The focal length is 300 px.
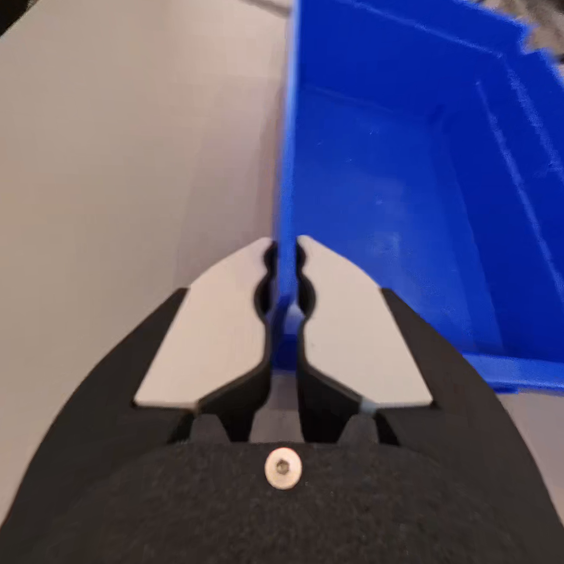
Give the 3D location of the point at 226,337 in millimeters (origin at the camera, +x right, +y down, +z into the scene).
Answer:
(-14, 14, 79)

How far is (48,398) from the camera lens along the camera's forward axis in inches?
5.98

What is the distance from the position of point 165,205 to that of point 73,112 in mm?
103

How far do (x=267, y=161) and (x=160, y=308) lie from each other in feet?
0.623

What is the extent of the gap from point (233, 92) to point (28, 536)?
30.4 cm

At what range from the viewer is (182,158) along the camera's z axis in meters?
0.222

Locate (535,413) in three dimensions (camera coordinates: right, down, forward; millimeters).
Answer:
(181, 92, 215)

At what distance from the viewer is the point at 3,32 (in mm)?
250

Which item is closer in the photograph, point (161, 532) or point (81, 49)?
point (161, 532)

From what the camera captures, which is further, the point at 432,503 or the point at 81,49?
the point at 81,49

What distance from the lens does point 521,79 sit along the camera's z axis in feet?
0.761

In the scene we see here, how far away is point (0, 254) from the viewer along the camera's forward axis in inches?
6.66

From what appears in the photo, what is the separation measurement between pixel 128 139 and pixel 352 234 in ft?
0.605

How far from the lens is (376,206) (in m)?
0.247

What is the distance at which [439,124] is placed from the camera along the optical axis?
0.307 metres

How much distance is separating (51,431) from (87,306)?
12.8 cm

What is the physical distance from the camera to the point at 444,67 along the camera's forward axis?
0.265 metres

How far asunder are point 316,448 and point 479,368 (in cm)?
14.1

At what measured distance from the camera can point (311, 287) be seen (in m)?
0.097

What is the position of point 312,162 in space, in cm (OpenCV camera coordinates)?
(2.6, -10.4, 24.9)
